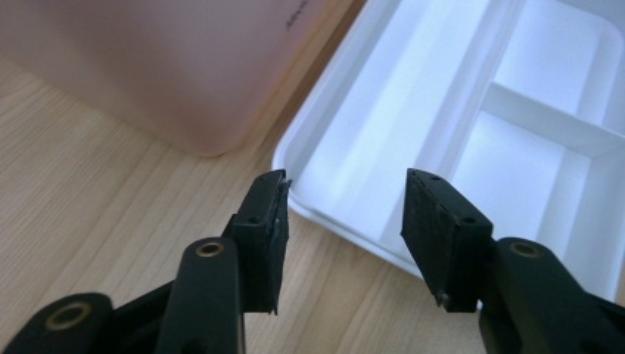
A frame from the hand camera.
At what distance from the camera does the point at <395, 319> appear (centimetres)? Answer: 15.6 cm.
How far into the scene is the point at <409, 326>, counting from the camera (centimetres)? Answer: It's 15.5 cm away.
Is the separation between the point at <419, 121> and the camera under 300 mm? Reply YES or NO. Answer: YES
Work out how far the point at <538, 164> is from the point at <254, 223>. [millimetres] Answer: Estimated: 178 mm.
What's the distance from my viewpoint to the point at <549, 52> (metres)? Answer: 0.204 m or so.
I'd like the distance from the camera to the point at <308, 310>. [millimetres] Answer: About 157 mm.
